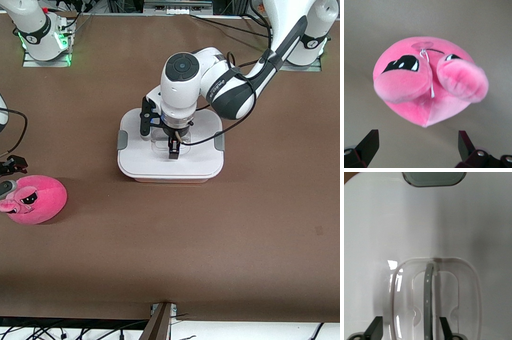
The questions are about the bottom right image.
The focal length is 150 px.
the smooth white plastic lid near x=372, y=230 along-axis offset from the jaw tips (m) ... 0.007
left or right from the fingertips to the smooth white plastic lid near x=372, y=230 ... left
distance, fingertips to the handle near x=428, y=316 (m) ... 0.035
